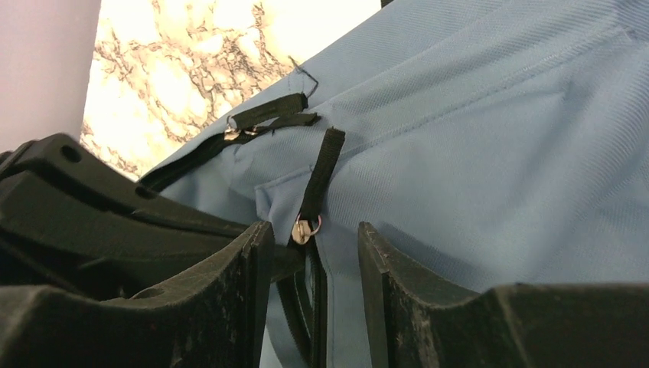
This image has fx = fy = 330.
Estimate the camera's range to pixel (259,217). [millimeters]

193 millimeters

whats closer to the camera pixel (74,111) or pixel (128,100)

pixel (128,100)

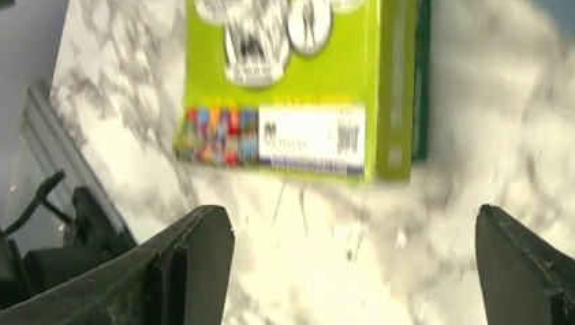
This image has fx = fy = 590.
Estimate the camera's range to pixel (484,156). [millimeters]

247 millimeters

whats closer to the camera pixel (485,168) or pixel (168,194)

pixel (485,168)

